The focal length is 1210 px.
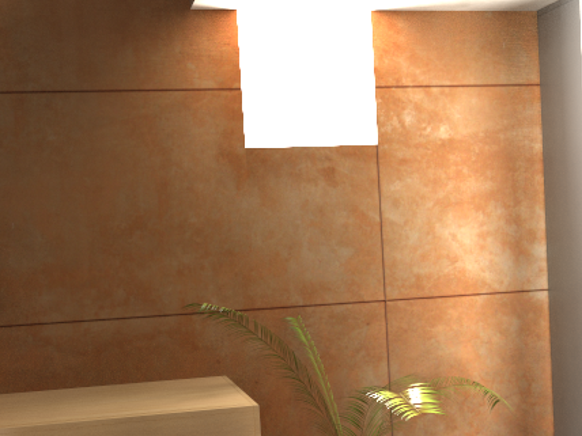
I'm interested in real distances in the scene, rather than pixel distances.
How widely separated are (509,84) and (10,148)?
88.1 inches

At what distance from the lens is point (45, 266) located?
528 centimetres

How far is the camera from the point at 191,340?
5.38 m

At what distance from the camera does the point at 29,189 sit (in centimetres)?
528

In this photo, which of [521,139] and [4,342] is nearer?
[4,342]

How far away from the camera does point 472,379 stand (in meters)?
5.60

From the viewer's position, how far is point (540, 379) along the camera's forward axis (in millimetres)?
5653

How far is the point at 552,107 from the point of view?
552cm

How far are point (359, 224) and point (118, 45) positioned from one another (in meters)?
1.29

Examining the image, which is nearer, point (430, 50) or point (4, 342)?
point (4, 342)

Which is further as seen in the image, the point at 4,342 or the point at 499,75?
the point at 499,75

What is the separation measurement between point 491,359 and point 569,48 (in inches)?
58.2

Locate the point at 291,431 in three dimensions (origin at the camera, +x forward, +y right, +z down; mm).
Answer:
(5442, 0, 965)

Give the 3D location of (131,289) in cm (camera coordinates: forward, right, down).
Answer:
(534, -68, 32)

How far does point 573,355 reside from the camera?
17.7 ft

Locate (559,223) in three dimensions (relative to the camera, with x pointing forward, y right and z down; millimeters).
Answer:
(5492, 1236, 20)

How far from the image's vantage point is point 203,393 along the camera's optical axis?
4.85 m

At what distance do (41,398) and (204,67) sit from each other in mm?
1578

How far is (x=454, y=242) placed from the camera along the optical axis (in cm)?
559

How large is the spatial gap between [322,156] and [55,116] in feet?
3.77

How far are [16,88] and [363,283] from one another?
1.69 m
